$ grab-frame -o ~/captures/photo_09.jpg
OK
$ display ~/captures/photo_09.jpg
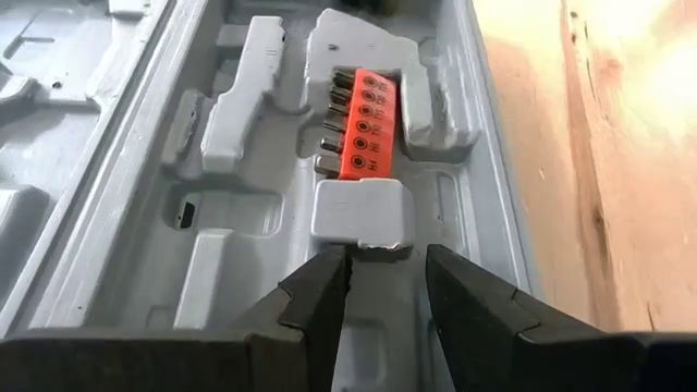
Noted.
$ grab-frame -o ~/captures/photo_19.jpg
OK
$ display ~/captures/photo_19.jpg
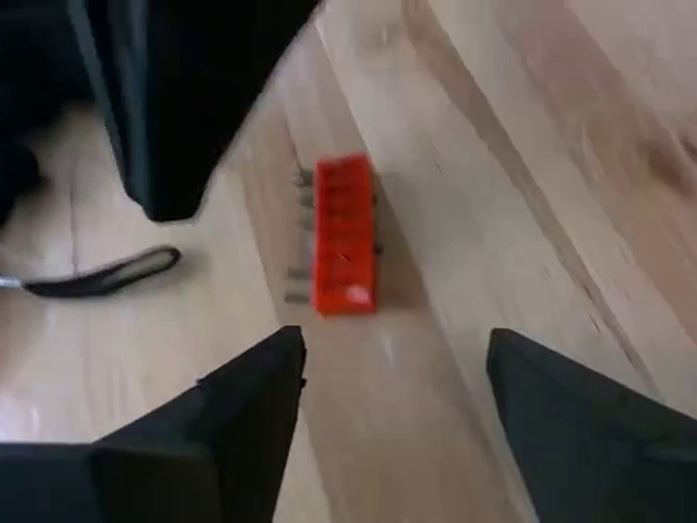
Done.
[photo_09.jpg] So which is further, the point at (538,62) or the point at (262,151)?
the point at (538,62)
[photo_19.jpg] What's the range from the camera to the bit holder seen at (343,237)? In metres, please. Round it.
0.14 m
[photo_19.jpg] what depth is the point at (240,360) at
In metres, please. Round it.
0.08 m
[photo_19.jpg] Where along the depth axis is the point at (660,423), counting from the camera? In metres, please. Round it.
0.06 m
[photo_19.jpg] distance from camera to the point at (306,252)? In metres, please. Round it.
0.14 m
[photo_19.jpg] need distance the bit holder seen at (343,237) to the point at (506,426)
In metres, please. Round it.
0.07 m
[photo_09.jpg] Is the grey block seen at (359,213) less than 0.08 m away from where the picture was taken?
no
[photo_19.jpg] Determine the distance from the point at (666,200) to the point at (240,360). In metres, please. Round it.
0.12 m
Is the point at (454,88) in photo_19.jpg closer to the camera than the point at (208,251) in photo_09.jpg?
no
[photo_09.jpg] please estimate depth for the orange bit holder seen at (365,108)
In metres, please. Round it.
0.13 m
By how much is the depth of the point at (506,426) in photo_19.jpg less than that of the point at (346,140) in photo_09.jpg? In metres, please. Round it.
0.03 m
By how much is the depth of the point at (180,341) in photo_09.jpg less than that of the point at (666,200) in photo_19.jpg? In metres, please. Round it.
0.09 m
